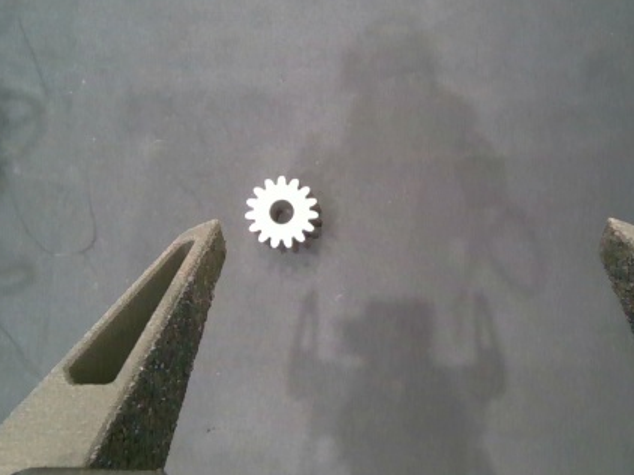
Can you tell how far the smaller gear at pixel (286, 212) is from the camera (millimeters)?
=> 299 mm
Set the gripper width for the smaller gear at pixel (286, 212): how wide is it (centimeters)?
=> 4.1 cm
